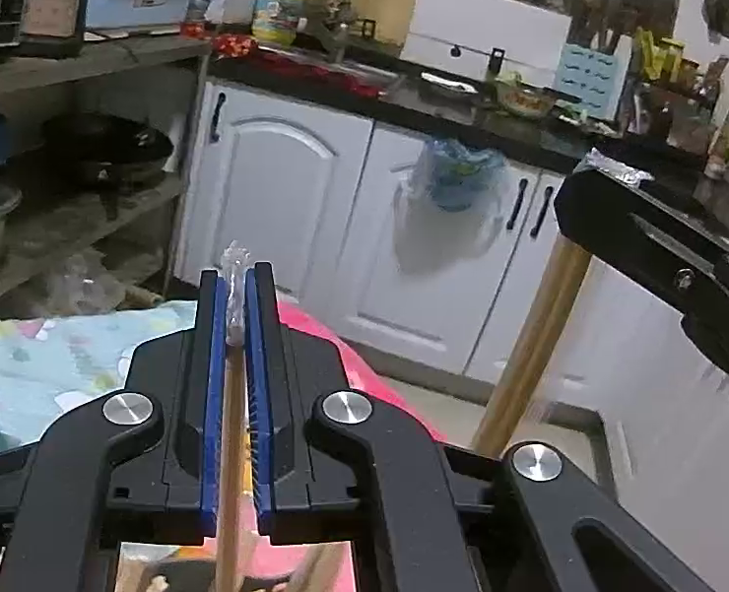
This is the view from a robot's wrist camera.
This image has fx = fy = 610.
The real-world distance between the spot at <447, 431> and the wooden chopstick at <228, 556> is approximately 1.48 m.
The real-world distance between the spot at <419, 25> and the spot at <588, 112> is approximately 0.61 m.
The real-world distance between the spot at <207, 142> and the spot at <25, 305> is approximately 0.67 m.
The real-world distance between the spot at <231, 88> and the spot at <6, 415> is approximately 1.14 m.
Between the wooden chopstick at <228, 556> and the spot at <588, 112>, the one that comes first in depth is the wooden chopstick at <228, 556>.
The nearer to the camera, of the spot at <25, 305> and the spot at <6, 415>, is the spot at <6, 415>.
